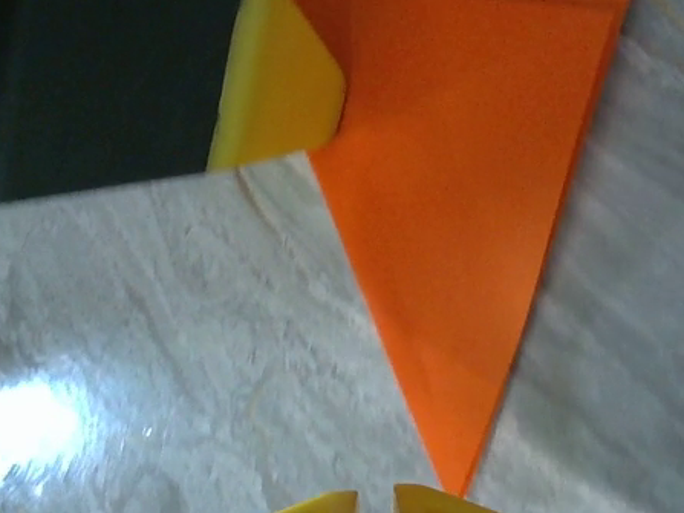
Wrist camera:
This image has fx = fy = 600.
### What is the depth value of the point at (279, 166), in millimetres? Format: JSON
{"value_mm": 147}

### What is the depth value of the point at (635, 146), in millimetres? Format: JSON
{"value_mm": 100}

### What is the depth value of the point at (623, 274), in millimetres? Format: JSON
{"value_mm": 102}

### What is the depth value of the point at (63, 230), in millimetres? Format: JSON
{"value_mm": 203}

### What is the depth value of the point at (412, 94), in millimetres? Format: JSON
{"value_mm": 124}

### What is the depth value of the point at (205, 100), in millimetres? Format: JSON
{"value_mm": 101}

